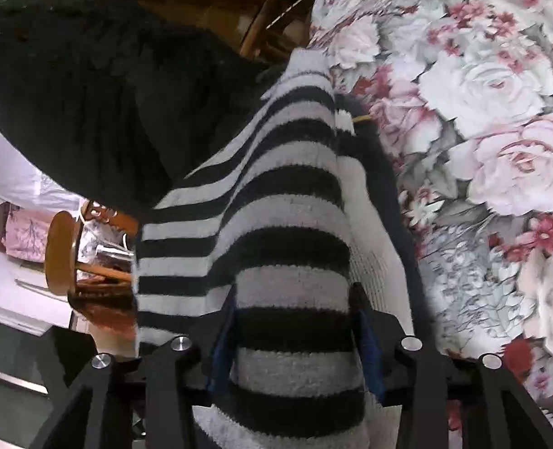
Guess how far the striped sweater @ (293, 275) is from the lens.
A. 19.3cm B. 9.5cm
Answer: B
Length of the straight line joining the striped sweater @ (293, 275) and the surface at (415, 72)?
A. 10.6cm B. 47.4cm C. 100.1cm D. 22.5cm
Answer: D
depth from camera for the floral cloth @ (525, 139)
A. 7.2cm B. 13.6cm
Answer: B
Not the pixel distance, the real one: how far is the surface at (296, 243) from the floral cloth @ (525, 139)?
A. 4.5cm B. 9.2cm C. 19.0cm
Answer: C
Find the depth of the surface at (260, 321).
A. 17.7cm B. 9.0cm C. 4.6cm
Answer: B
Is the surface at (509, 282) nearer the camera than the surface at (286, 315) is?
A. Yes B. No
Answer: B
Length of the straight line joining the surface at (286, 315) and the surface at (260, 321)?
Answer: 0.9cm
